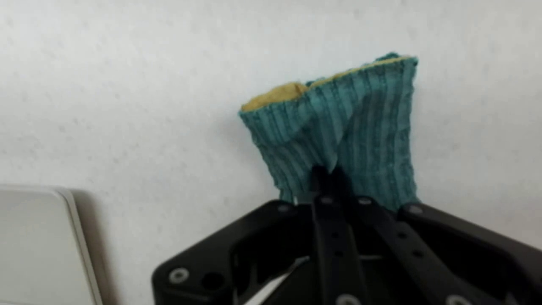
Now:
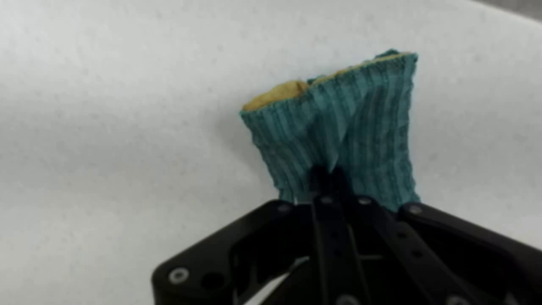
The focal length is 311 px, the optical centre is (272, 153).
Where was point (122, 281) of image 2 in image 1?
out of view
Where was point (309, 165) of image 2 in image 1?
moved
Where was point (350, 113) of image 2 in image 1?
moved
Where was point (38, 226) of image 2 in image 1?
hidden
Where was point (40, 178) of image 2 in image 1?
hidden
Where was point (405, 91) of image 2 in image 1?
moved
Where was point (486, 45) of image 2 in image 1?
out of view
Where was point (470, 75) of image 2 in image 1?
out of view
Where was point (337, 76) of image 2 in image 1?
moved
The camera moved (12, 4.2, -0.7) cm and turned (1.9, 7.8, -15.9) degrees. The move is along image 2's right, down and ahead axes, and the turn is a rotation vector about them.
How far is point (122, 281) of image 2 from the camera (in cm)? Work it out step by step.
In image 1: out of view, so can't triangulate
Depth by eye ≈ 21.5 cm
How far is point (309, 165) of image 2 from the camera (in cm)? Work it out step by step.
In image 1: it moved, so can't triangulate
Depth by eye ≈ 15.5 cm
